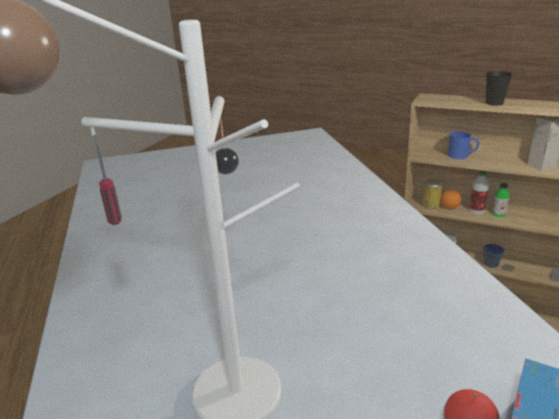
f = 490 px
Q1. In this image, which is closer: the point at (481, 236) or the point at (10, 82)?
A1. point at (10, 82)

Q2. Which sits further from the lens, the screwdriver near (108, 193) or the ball near (226, 161)?
A2. ball

Q3. Camera distance of the point at (481, 385) in metres? Round it. Just the number.
A3. 0.69

